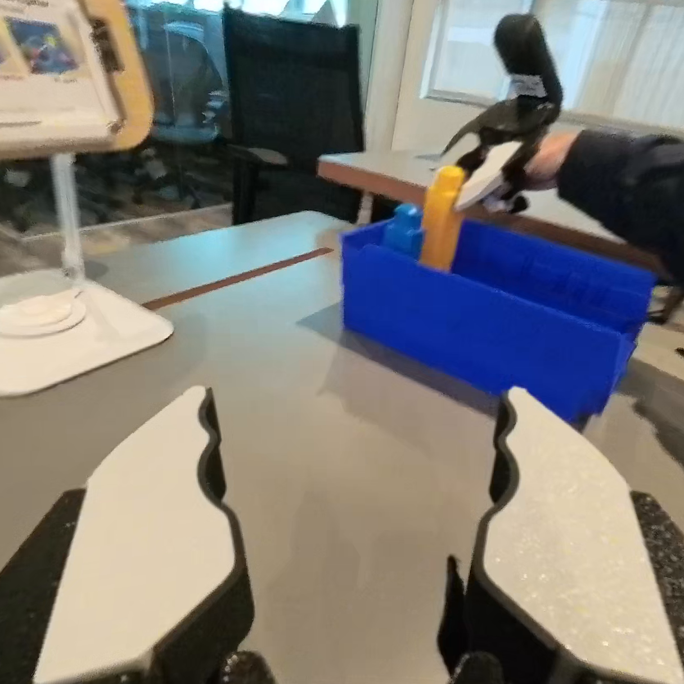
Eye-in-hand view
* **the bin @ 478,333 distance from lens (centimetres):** 42.5
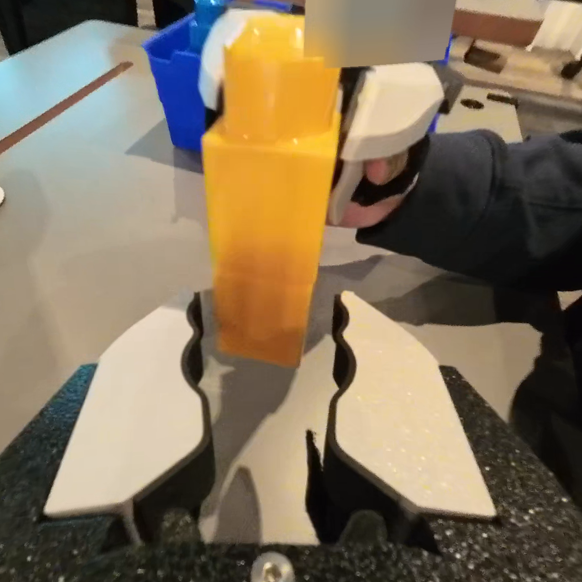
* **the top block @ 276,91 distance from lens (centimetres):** 7.7
